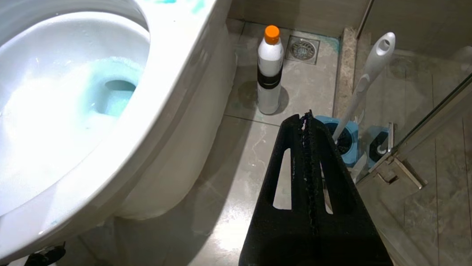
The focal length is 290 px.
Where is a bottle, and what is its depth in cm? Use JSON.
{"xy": [270, 69], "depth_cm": 63.9}
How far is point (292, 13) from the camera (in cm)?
88.4
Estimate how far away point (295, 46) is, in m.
0.911
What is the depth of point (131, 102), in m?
0.353
